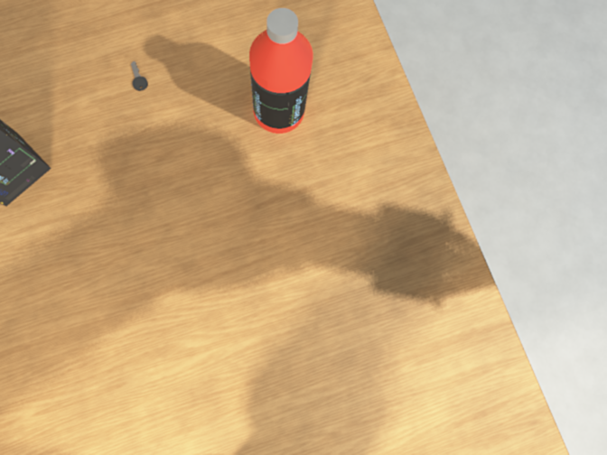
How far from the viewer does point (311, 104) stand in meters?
0.635

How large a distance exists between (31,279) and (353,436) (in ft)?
1.399

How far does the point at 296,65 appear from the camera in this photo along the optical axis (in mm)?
489

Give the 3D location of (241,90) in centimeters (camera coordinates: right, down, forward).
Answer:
(-8.3, -18.3, 63.3)

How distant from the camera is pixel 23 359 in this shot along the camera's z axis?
54.0cm

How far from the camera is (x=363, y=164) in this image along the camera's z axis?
0.622 meters

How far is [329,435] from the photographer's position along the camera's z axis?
54.7 cm

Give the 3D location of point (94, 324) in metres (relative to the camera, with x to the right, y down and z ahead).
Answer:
(-0.250, 0.116, 0.555)

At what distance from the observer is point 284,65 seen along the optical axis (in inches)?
19.05

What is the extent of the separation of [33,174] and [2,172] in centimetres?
4.8

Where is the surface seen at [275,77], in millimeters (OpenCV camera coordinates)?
(-29, -156, 493)

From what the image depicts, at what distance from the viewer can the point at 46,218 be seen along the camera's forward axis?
0.578m

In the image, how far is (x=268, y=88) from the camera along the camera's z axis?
51.3 centimetres

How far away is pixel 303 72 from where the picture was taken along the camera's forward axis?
500 millimetres
